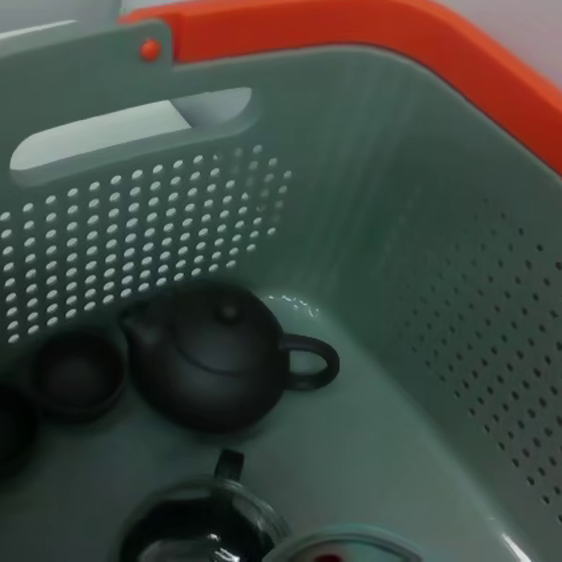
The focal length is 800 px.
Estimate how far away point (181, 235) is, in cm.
38.0
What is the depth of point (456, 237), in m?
0.350
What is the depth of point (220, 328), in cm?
36.0
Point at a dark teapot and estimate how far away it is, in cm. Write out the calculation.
Location: (211, 349)
Edges: (141, 393), (278, 321)
Apparent span = sqrt((278 - 141)**2 + (393 - 321)**2) = 155 px
Real span ~ 7.1 cm
Distance from the camera = focal length * real span / apparent span = 800 * 7.1 / 155 = 36.6 cm
